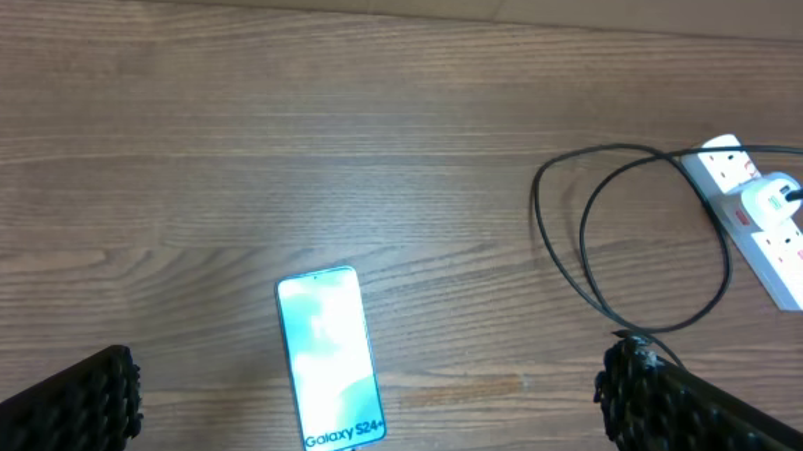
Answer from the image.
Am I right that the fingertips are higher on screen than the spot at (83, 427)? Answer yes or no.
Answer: yes
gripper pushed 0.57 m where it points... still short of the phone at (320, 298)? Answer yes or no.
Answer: no
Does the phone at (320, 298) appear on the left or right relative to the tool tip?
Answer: left
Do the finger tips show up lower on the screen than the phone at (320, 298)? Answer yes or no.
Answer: yes
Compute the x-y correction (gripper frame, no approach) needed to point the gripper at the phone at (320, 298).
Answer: 0.034 m to the left / 0.187 m down
